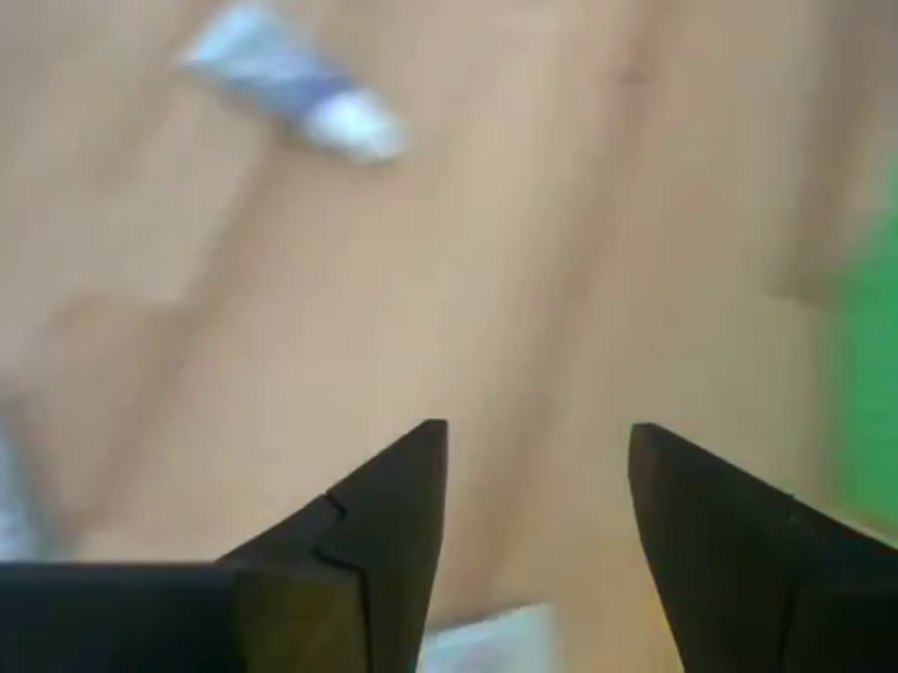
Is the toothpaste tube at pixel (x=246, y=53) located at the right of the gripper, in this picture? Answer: no
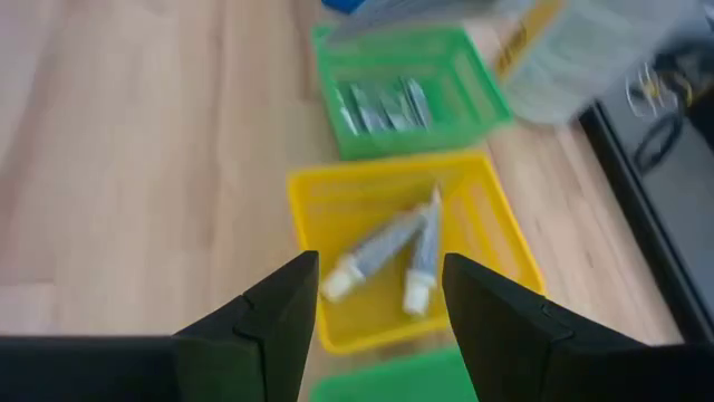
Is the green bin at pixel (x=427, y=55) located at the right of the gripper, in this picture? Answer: yes
